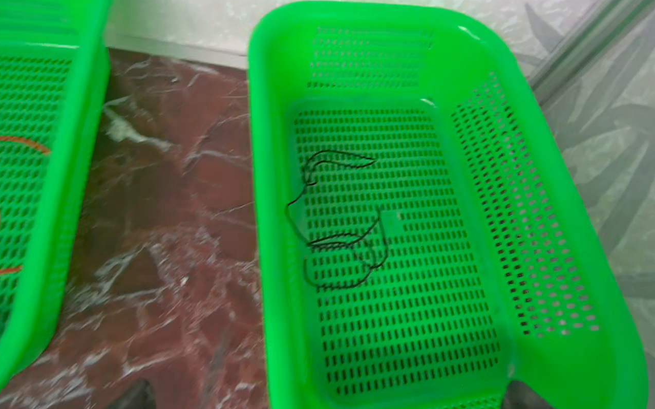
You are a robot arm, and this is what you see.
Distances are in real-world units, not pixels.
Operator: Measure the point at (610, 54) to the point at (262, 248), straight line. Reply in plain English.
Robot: Around 16.5 inches.
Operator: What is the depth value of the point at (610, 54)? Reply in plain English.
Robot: Looks like 14.8 inches.
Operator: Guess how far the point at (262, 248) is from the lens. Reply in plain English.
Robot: I'd estimate 9.1 inches.
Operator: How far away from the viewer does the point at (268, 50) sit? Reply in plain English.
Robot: Somewhere near 12.0 inches.
